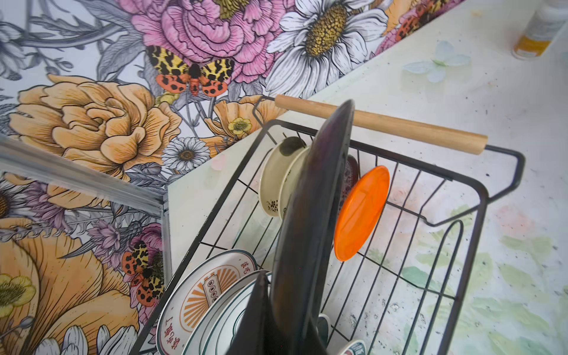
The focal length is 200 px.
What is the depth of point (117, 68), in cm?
35.2
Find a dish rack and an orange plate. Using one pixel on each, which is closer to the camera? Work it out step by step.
Dish rack: pixel (373, 286), depth ≈ 33.5 cm
Orange plate: pixel (361, 210), depth ≈ 29.4 cm
Compare the depths: 29.4 < 33.5
Closer: orange plate
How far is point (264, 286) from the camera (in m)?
0.078
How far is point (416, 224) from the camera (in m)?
0.344
